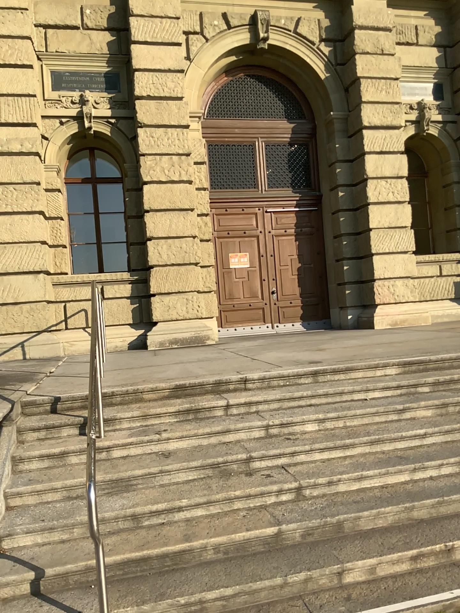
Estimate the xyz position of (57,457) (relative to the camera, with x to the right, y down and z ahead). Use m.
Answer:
(-1.24, 1.14, 3.68)

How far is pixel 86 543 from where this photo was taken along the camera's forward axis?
3.01m

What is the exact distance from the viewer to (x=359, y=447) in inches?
155

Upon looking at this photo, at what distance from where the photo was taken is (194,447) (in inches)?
150

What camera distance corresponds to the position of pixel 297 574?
283 cm

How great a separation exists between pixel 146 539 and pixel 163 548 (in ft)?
0.41

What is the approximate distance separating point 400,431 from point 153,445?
201 cm

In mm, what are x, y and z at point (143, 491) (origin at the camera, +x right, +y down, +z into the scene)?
(-567, 1272, 3373)

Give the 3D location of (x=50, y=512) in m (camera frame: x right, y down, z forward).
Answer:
(-1.14, 1.36, 3.23)

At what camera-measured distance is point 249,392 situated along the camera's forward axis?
450 cm

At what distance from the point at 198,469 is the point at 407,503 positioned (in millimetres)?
1434

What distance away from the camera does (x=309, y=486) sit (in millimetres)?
3492

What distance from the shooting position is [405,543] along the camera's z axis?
307cm

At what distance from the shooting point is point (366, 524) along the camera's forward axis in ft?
10.5

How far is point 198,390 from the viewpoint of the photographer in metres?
4.45

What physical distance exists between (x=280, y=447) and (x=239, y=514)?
739 millimetres
